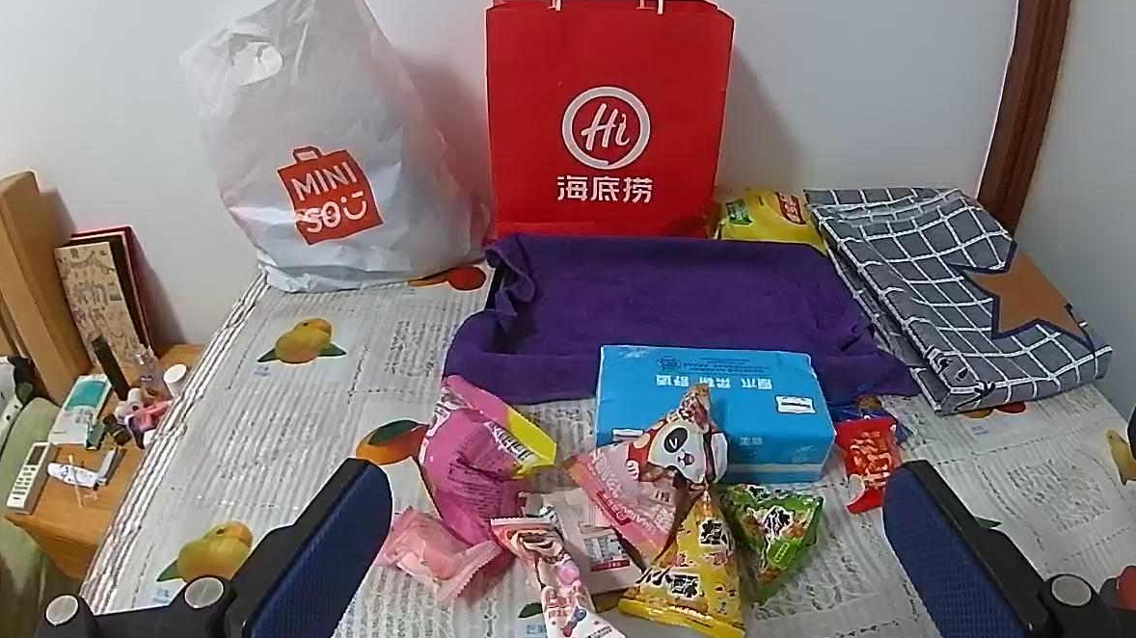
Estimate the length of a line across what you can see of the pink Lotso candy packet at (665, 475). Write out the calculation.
Actual size ≈ 8.0 cm
Endpoints: (605, 513), (724, 440)
Size in pixels = √((724 − 605)² + (513 − 440)²) = 140 px
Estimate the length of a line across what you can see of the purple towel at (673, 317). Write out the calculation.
Actual size ≈ 34.2 cm
Endpoints: (467, 319), (863, 317)
Size in pixels = √((863 − 467)² + (319 − 317)²) = 396 px
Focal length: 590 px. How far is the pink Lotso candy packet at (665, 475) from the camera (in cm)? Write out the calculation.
Depth = focal length × actual size / size in pixels = 590 × 8.0 / 140 = 33.7 cm
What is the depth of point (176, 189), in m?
0.604
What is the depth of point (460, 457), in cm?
32.1
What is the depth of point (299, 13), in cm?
37.7
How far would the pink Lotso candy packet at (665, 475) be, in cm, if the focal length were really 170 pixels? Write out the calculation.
Depth = focal length × actual size / size in pixels = 170 × 8.0 / 140 = 9.7 cm
